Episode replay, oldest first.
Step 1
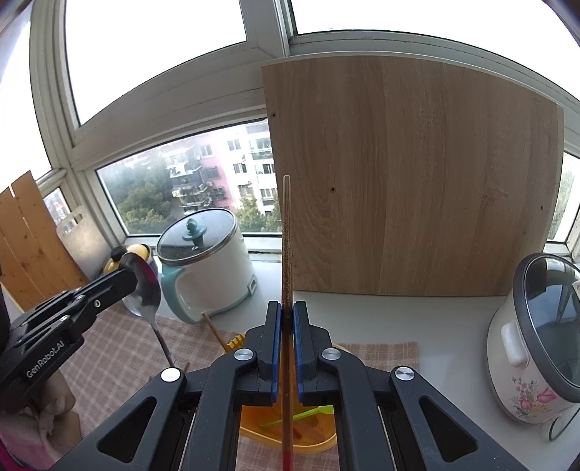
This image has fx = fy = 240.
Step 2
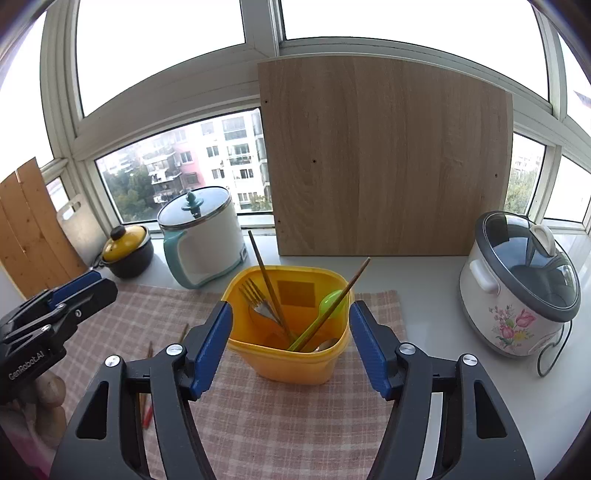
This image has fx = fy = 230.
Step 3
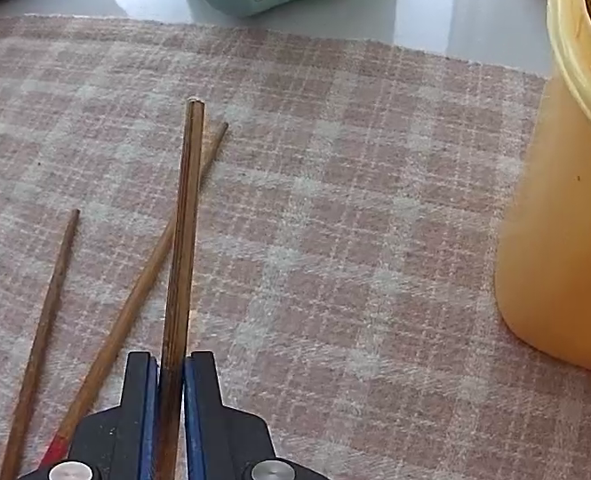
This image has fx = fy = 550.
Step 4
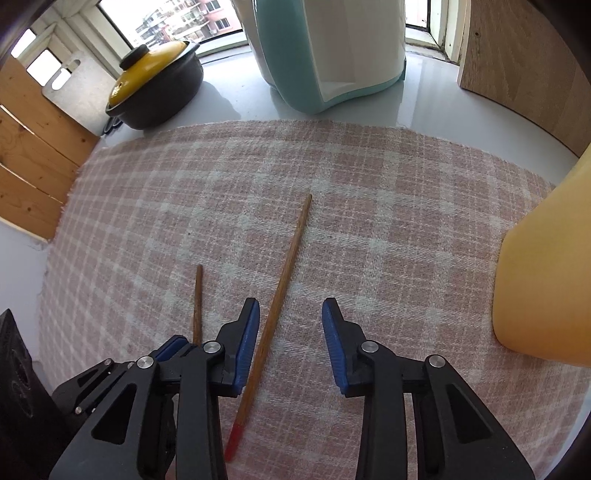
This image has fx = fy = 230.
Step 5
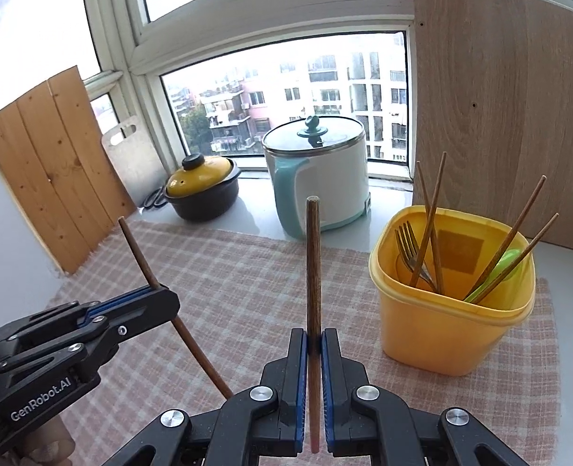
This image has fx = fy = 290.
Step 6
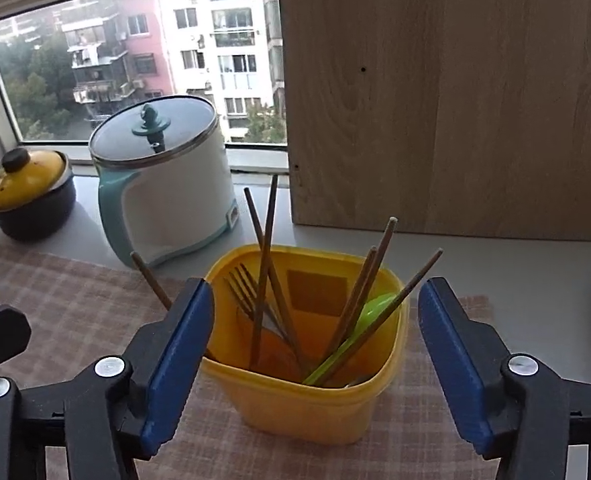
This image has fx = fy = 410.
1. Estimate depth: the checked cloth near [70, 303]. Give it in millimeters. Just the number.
462
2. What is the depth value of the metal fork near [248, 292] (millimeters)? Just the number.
332
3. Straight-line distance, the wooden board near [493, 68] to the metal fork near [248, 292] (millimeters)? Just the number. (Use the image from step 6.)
334
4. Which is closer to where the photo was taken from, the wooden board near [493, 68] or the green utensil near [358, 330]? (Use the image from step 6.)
green utensil
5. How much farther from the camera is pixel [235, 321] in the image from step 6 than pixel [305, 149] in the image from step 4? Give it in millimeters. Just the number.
158
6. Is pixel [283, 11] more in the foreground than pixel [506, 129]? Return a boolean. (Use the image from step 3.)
False
